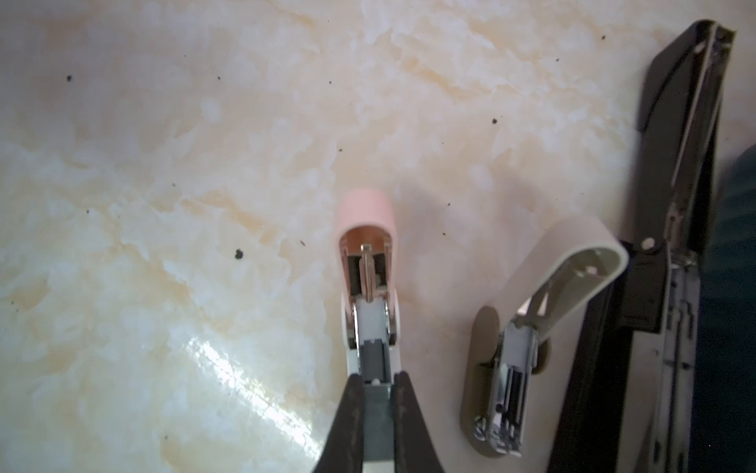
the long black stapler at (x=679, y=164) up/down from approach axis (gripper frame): 2 inches up
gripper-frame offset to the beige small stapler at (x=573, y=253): 3 inches to the right, 2 inches up, 1 inch forward
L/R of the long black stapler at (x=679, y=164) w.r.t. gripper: right
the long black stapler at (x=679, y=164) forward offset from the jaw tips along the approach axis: 3 inches
